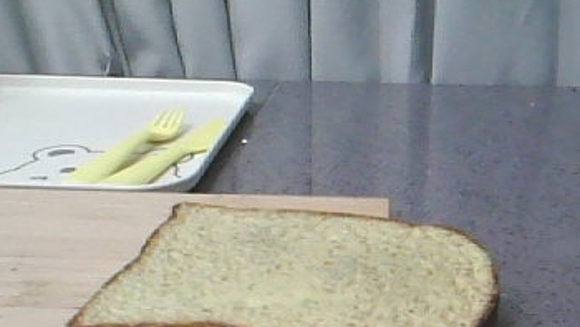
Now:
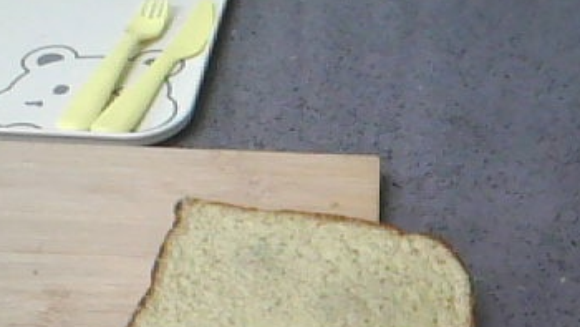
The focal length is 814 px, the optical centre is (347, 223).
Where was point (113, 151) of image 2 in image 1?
[114, 195]
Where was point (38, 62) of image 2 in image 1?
[49, 154]
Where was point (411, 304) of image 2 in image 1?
[426, 270]
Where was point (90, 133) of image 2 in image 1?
[92, 185]
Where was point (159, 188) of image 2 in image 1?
[157, 217]
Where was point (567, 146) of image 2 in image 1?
out of view
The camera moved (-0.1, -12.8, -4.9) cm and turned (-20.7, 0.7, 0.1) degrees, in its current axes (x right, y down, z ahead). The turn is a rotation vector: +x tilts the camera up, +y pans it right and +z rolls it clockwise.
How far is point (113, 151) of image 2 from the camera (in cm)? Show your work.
Same point in image 1: (114, 195)
Lens distortion: small
With the camera's turn undone = (114, 195) rotated by (20.7, -0.7, -0.1) degrees = (83, -117)
Disparity in y = -117 − 151 = -268 px
Pixels from centre = -117 − 223 = -340 px
Depth = (focal length × move down − pixels from centre × move ahead) ÷ disparity = (814 × (-12.8) − (-340) × (-4.9)) ÷ (-268) = (-10419.2 − 1666) ÷ (-268) = -12085.2 ÷ (-268) = 45.1 cm
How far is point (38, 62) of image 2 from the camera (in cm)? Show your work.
Same point in image 1: (49, 154)
Lens distortion: small
With the camera's turn undone = (49, 154) rotated by (20.7, -0.7, -0.1) degrees = (5, -167)
Disparity in y = -167 − 62 = -229 px
Pixels from centre = -167 − 223 = -390 px
Depth = (focal length × move down − pixels from centre × move ahead) ÷ disparity = (814 × (-12.8) − (-390) × (-4.9)) ÷ (-229) = (-10419.2 − 1911) ÷ (-229) = -12330.2 ÷ (-229) = 53.8 cm
